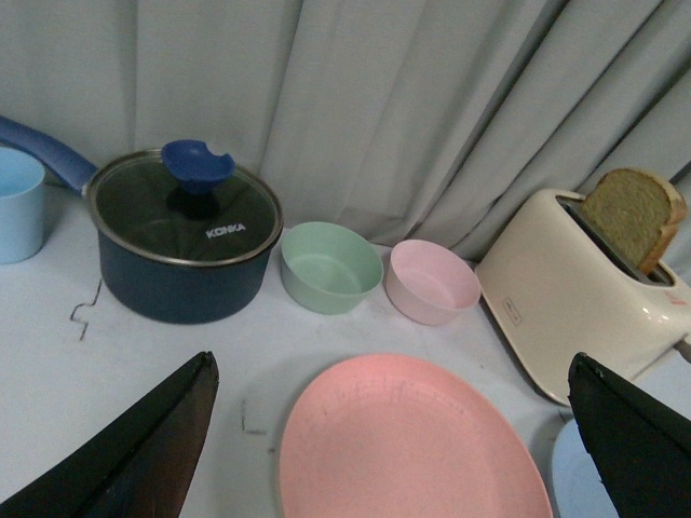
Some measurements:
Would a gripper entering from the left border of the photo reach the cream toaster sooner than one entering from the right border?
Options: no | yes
no
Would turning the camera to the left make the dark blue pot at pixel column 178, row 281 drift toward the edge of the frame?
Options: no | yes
no
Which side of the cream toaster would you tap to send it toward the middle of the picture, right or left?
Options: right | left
right
